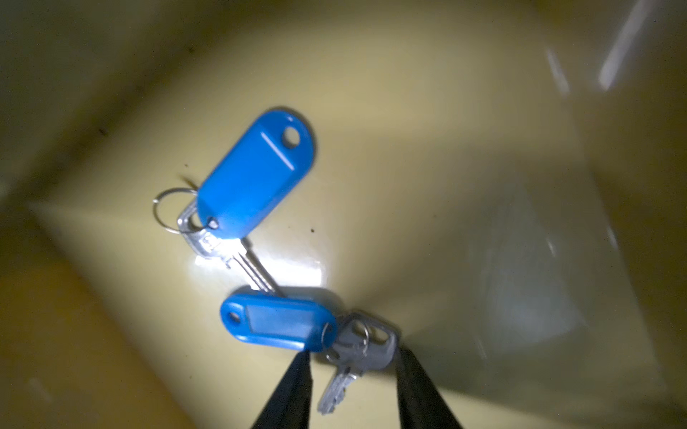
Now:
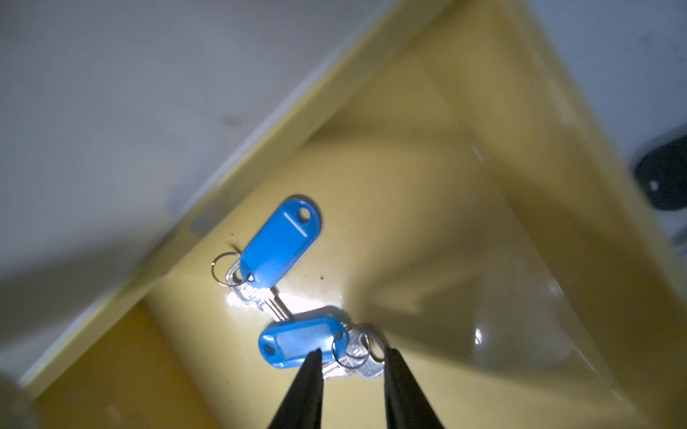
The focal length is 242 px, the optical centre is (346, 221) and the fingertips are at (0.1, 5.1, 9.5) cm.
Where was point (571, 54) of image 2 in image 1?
out of view
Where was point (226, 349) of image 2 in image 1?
[182, 315]
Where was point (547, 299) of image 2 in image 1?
[591, 263]
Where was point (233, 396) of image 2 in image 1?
[194, 372]
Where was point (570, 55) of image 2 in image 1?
out of view
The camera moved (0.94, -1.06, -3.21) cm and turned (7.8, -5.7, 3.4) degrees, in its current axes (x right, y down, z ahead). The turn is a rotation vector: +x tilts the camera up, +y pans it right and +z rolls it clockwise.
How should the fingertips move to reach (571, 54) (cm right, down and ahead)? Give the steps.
Same point in image 1: out of view, so can't triangulate
Depth ≈ 8.6 cm
Right of the camera ≈ 8.1 cm
Down from the camera ≈ -5.6 cm
From the fingertips = (right, down, depth) - fingertips = (8.1, -5.6, 8.6) - (0.1, 5.1, 9.5) = (8.0, -10.7, -0.9) cm
Between the fingers? no
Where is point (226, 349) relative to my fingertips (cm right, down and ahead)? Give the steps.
Same point in image 1: (182, 315)
Lens distortion: small
Without the rotation = (182, 315) rotated by (-7.8, 5.7, -3.4) degrees = (212, 357)
Shift in x = 212 - 226 = -14 px
Pixels from centre = 212 - 346 = -134 px
Depth = (focal length * move right - pixels from centre * move ahead) / shift = (242 * 0.94 - (-134) * (-3.21)) / (-14) = (227.48 - 430.14) / (-14) = -202.66 / (-14) = 14.5 cm
Right of the camera ≈ -7.2 cm
Down from the camera ≈ 7.2 cm
From the fingertips = (right, down, depth) - fingertips = (-7.2, 7.2, 14.5) - (0.1, 5.1, 9.5) = (-7.3, 2.1, 5.0) cm
Between the fingers? no
